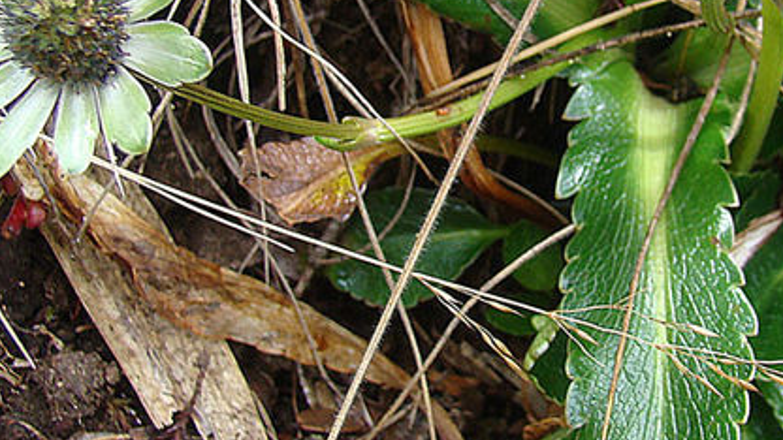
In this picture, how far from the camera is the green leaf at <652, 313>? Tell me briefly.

Approximately 6.3 inches.

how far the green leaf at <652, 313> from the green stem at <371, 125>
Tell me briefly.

Close to 1.4 inches.

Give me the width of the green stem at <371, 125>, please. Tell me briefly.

About 0.1 inches.

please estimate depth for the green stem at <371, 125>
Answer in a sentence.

It's 6.3 inches away.

